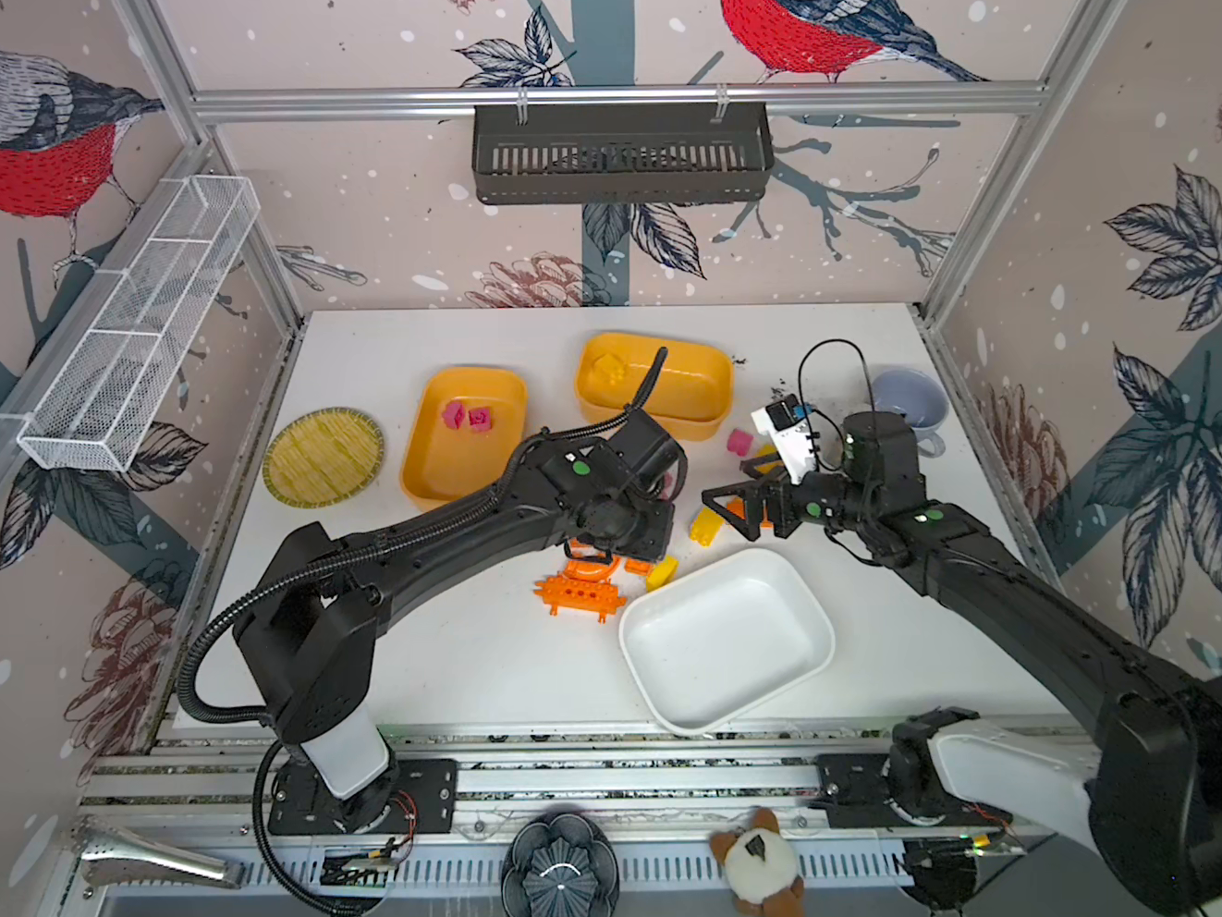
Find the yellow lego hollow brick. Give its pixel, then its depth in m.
(608, 366), 1.133 m
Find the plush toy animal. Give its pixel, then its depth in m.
(759, 861), 0.677 m
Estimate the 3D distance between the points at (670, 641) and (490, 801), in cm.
27.6
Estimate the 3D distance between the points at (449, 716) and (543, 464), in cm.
43.6
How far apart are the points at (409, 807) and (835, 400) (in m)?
0.84
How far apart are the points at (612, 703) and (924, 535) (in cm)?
43.3
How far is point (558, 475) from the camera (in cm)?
58.5
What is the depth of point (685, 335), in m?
1.23
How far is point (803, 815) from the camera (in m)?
0.73
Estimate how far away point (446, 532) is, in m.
0.49
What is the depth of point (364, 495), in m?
0.99
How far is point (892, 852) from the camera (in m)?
0.71
